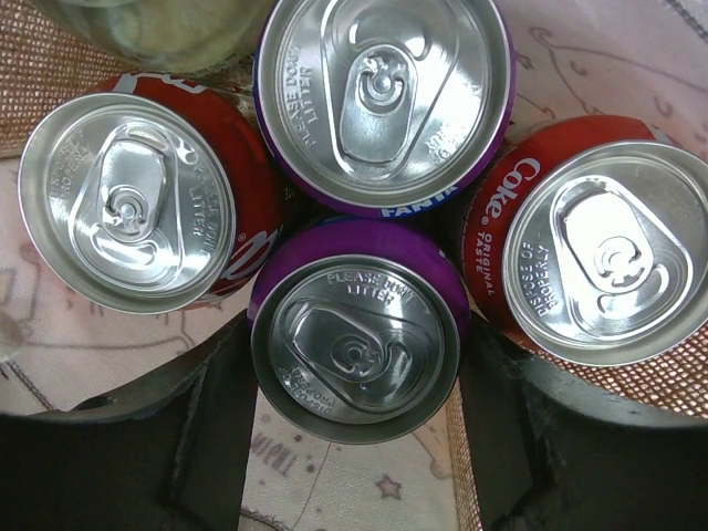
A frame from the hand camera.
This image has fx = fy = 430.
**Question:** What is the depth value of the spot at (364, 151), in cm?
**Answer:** roughly 9.7 centimetres

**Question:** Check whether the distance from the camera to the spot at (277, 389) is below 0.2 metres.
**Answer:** yes

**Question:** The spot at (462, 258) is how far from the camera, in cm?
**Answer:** roughly 11.6 centimetres

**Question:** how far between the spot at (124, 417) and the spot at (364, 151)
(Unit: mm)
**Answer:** roughly 69 millimetres

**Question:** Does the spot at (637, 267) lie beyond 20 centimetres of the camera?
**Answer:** no

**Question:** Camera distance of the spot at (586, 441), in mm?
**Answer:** roughly 61 millimetres

